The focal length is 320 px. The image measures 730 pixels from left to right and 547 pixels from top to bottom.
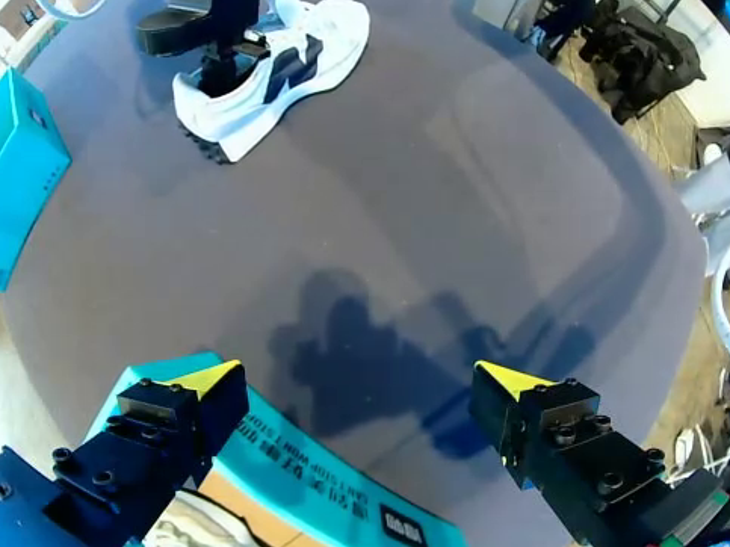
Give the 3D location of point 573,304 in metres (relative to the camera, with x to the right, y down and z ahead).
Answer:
(0.255, 0.043, 0.332)

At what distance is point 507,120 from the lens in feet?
1.181

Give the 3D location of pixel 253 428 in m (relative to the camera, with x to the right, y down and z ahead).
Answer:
(-0.093, 0.133, 0.237)

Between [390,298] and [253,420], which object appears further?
[390,298]

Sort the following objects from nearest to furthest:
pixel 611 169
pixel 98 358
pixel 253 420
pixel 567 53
pixel 253 420 < pixel 98 358 < pixel 611 169 < pixel 567 53

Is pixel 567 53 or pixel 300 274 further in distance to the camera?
pixel 567 53

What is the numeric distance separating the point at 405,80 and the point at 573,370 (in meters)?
0.429

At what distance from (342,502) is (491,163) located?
39.0 centimetres

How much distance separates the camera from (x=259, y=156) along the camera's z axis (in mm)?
341

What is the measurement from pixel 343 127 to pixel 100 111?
433 mm

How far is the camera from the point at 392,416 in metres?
0.310

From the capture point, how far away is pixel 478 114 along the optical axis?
35.9 centimetres

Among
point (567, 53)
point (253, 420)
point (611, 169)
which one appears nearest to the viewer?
point (253, 420)

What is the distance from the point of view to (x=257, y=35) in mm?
223

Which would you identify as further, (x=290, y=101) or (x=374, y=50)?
(x=374, y=50)

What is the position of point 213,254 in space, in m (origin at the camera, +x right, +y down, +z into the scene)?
(-0.166, -0.018, 0.325)

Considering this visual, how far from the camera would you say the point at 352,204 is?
1.106 ft

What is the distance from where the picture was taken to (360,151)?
346mm

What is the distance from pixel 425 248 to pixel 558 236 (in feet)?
0.577

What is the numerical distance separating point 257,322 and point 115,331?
0.202 meters

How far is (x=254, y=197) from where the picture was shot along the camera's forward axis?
335mm

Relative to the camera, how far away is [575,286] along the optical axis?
13.17 inches

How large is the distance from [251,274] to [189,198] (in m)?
0.125
